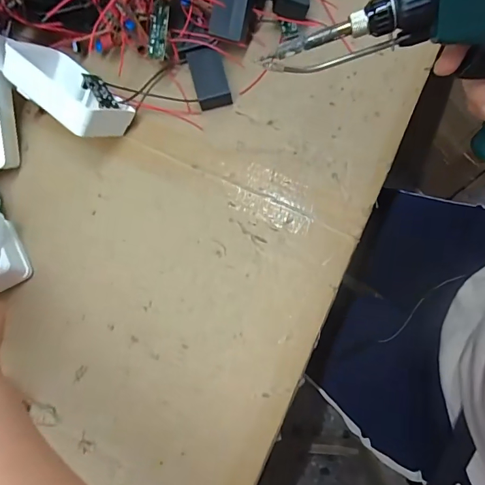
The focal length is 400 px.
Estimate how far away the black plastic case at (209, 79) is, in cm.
34.7
